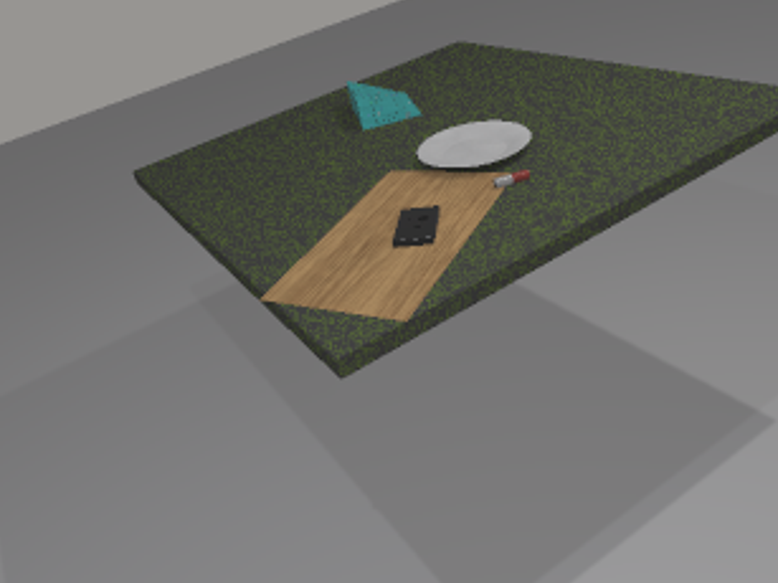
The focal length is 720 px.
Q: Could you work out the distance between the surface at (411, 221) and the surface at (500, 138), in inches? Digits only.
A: 11.3
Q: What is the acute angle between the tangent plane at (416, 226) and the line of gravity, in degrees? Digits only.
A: 89
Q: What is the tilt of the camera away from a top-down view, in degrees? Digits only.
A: 58
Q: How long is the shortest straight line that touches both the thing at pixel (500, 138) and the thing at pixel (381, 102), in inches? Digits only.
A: 6.0
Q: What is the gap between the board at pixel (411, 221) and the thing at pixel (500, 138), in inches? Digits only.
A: 4.1
